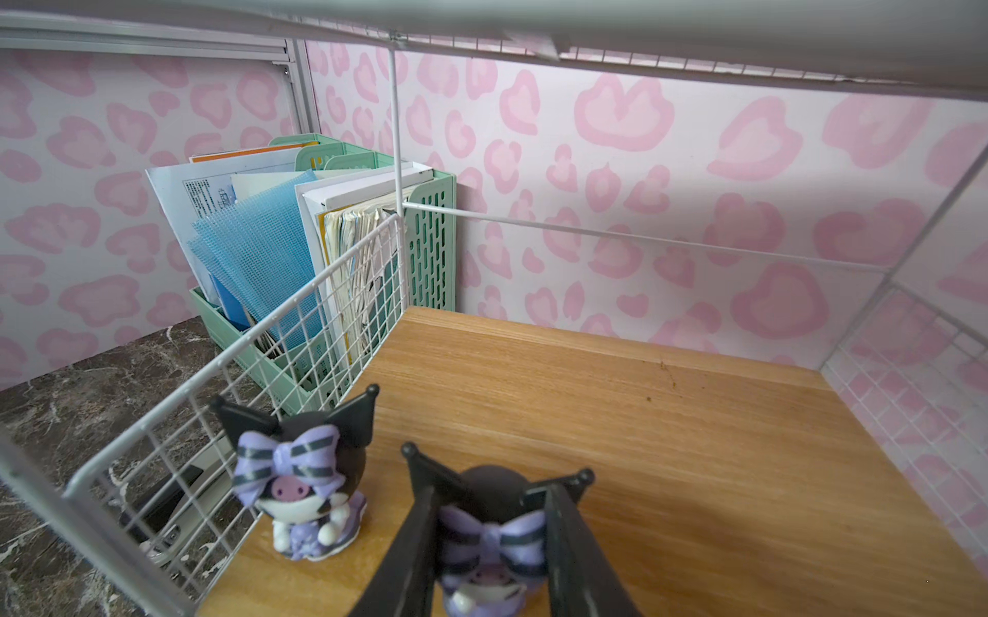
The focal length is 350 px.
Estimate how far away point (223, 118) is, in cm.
58.9
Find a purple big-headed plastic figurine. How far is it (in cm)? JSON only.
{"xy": [300, 457], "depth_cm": 10.5}
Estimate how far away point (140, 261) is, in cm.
57.6
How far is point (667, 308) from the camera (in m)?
0.394
